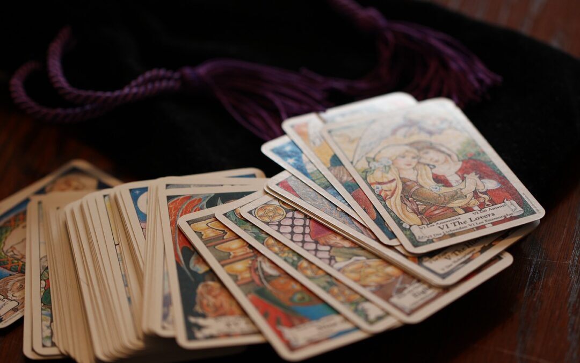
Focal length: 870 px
camera to the tarot card at (356, 263) distance pls
Tell me briefly.
Answer: 14.4 in or so.
